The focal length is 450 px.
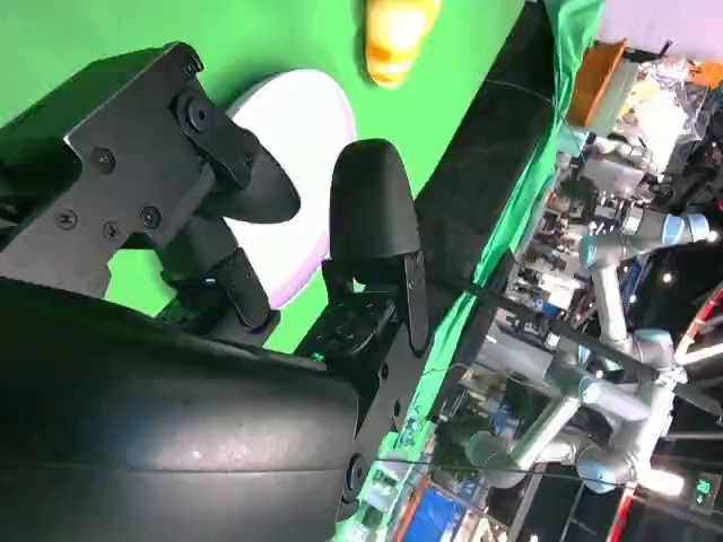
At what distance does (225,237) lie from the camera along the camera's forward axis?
0.421 feet

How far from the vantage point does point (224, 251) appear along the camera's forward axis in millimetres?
127

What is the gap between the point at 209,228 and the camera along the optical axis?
12.3 centimetres

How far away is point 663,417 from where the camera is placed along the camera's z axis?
108.3 cm

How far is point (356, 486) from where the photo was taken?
8.2 centimetres
